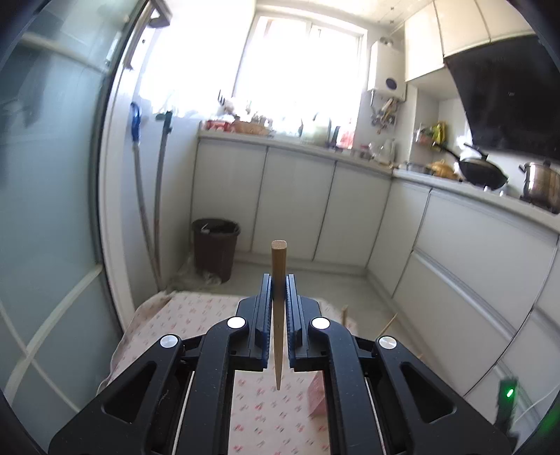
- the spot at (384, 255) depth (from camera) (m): 1.24
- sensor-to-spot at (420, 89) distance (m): 1.24
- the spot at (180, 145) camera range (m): 0.89
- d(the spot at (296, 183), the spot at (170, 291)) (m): 0.89
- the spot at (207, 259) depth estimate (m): 1.03
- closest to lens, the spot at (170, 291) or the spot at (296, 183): spot at (170, 291)
